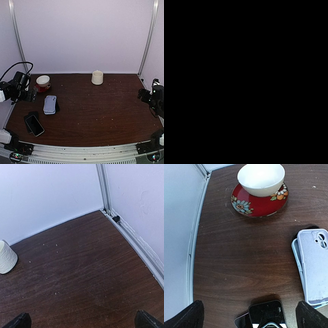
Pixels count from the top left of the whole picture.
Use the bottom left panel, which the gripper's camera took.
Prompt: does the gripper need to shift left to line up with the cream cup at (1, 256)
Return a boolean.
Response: true

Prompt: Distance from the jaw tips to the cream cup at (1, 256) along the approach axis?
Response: About 0.274 meters, forward only.

